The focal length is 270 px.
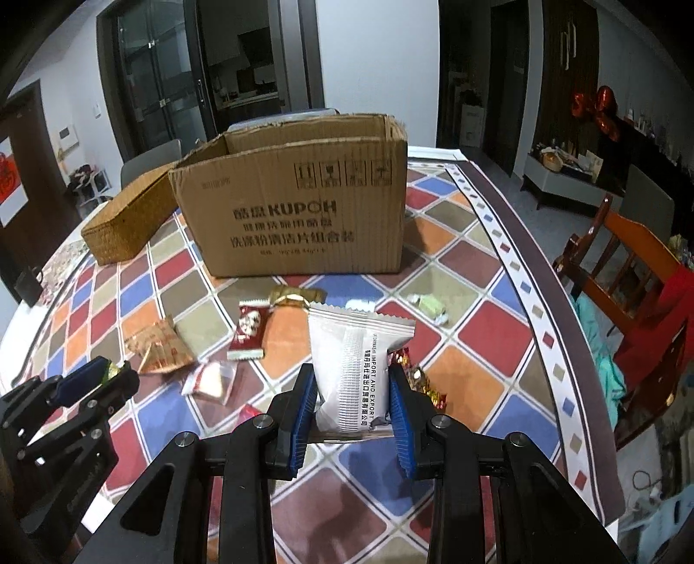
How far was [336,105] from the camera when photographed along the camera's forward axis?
111.6 cm

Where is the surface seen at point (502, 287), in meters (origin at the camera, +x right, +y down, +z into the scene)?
(0.173, -0.012, 0.273)

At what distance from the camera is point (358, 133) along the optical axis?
296mm

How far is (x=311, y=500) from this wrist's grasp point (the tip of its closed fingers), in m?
0.114

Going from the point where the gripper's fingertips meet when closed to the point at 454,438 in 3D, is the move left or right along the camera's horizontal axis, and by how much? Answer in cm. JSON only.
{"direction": "right", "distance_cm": 2.8}

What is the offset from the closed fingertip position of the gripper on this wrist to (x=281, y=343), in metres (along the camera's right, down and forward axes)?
(-0.066, 0.006, 0.115)

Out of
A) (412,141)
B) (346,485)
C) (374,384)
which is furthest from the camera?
(412,141)

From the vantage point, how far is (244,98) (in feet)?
8.510

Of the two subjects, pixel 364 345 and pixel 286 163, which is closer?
pixel 364 345

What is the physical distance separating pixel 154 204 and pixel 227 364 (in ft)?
1.388

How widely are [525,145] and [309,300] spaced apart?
2.677 m

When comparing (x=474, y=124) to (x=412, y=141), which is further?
(x=474, y=124)

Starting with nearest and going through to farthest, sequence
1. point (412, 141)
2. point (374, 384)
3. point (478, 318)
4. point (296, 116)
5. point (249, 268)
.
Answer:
point (374, 384) → point (478, 318) → point (249, 268) → point (296, 116) → point (412, 141)

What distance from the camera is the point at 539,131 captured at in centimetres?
153.4

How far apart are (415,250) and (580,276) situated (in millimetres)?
437

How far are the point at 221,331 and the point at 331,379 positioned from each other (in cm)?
20.4

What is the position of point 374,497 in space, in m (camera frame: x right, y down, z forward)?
(0.017, 0.141, 0.151)

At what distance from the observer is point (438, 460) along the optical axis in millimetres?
61

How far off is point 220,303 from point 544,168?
7.699 ft

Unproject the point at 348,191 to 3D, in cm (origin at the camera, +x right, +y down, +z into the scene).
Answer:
(-0.2, -9.1, 21.7)

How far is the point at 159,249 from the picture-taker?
1.242 feet

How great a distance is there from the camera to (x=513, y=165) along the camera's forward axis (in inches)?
84.04

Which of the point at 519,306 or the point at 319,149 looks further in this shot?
the point at 519,306

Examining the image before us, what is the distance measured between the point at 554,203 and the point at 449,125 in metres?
1.810

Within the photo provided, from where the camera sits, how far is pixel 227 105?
255.1cm

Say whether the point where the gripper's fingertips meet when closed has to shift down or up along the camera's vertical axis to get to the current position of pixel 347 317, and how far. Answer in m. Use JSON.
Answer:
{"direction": "up", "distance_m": 0.028}

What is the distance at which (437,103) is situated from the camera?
1.063 metres
